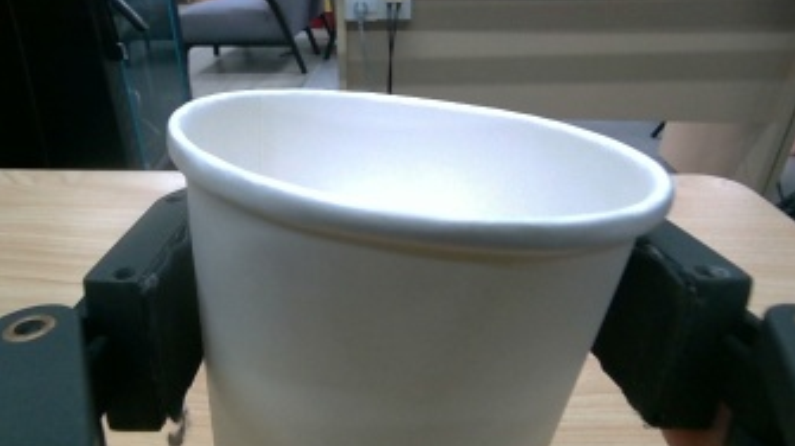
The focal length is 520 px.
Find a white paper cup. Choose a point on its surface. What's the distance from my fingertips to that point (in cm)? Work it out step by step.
Where the fingertips would meet: at (388, 219), depth ~ 11.2 cm
White paper cup: at (416, 226), depth ~ 5.1 cm
Forward = object depth - fingertip depth = 5.1 - 11.2 = -6.1 cm
Right of the fingertips ~ -0.2 cm
Down from the fingertips ~ -0.3 cm
Straight-line distance = sqrt(forward**2 + right**2 + down**2) = sqrt((-6.1)**2 + (-0.2)**2 + (-0.3)**2) = 6.1 cm
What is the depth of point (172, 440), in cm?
18.2
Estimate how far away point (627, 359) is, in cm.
7.8
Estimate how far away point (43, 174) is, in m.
0.39
